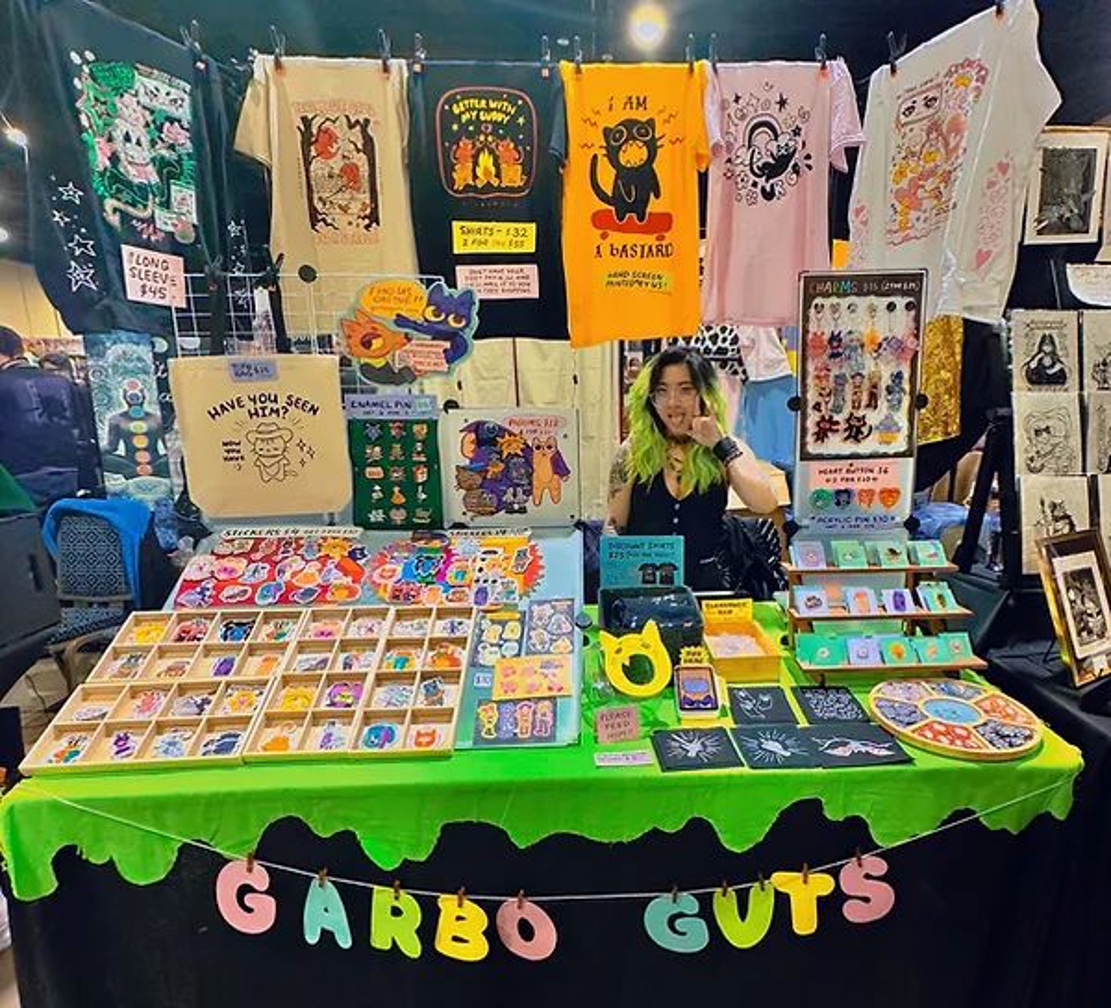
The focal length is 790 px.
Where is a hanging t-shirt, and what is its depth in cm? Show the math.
Location: (634, 201)
Endpoints: (626, 338), (637, 63)
Span in the image = sqrt((637 - 626)**2 + (338 - 63)**2) = 275 px
Actual span ~ 68.1 cm
Depth = focal length * actual span / span in the image = 790 * 68.1 / 275 = 195.6 cm
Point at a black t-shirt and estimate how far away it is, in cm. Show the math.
Location: (491, 191)
Endpoints: (465, 65), (517, 332)
Span in the image = sqrt((517 - 465)**2 + (332 - 65)**2) = 272 px
Actual span ~ 68.0 cm
Depth = focal length * actual span / span in the image = 790 * 68.0 / 272 = 197.5 cm
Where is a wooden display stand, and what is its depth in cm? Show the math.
Location: (880, 616)
Endpoints: (791, 603), (986, 662)
Span in the image = sqrt((986 - 791)**2 + (662 - 603)**2) = 204 px
Actual span ~ 41.1 cm
Depth = focal length * actual span / span in the image = 790 * 41.1 / 204 = 159.2 cm
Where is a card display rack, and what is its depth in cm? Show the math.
Location: (262, 688)
Endpoints: (58, 714), (465, 658)
Span in the image = sqrt((465 - 58)**2 + (714 - 658)**2) = 411 px
Actual span ~ 77.5 cm
Depth = focal length * actual span / span in the image = 790 * 77.5 / 411 = 149.0 cm
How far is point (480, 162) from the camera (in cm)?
196.4
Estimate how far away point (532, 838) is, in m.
1.35
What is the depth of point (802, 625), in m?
1.61
